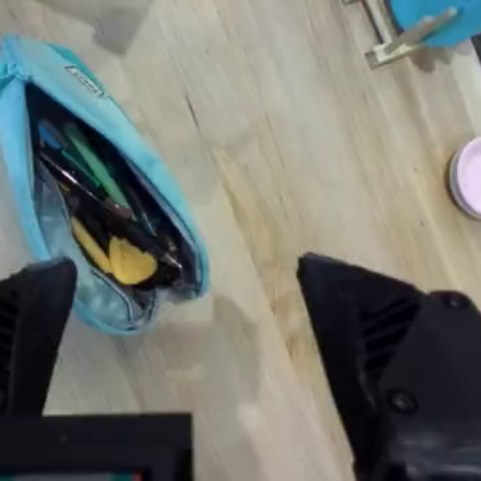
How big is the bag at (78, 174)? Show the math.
True size ≈ 21.9 cm
Opposite edges: (2, 41), (156, 310)
Size in pixels = sqrt((156 - 2)^2 + (310 - 41)^2) = 310 px
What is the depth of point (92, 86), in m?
0.366
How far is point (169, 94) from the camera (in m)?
0.427
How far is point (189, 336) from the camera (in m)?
0.413
